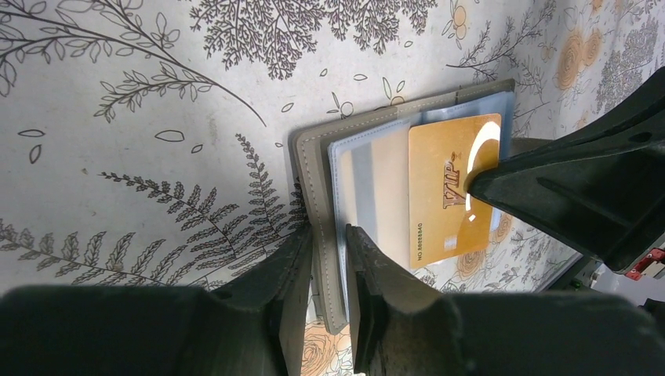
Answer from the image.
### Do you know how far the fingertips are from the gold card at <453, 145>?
Approx. 8.3 cm.

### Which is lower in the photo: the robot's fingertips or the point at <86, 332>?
The point at <86, 332>.

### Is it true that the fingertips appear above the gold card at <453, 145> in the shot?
No.

